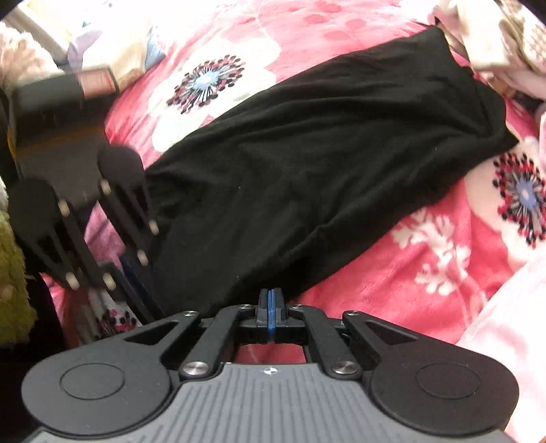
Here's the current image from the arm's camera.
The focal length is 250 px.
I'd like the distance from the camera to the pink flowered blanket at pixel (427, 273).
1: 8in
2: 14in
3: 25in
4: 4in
1
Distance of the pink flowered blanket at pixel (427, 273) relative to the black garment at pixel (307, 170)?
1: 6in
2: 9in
1
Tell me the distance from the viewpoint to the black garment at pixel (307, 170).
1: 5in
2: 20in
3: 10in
3
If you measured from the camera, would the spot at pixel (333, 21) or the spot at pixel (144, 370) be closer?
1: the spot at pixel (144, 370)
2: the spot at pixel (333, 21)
1
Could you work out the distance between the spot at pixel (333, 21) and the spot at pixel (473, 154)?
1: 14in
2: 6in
1
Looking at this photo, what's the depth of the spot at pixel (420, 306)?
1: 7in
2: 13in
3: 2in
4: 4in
1
